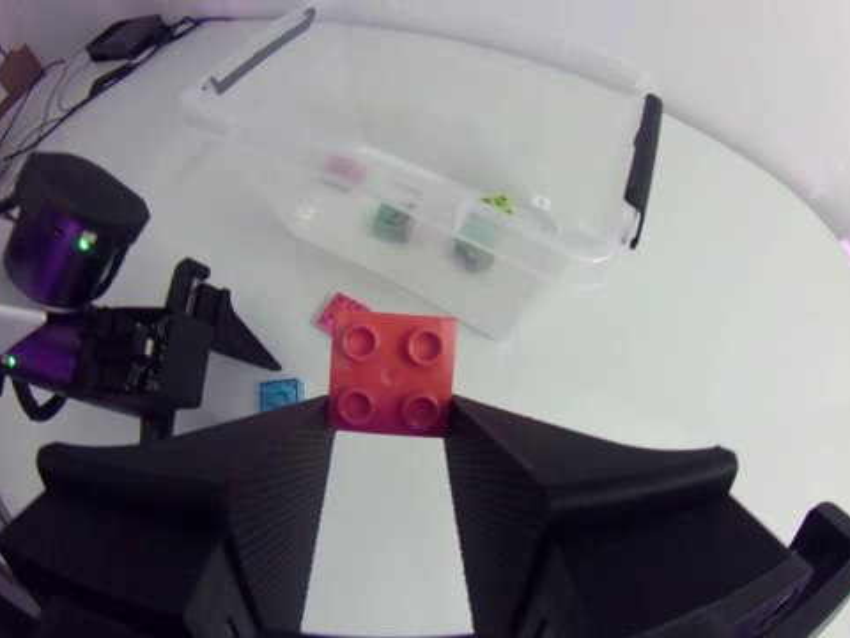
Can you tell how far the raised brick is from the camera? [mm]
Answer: 99 mm
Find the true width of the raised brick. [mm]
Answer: 30 mm
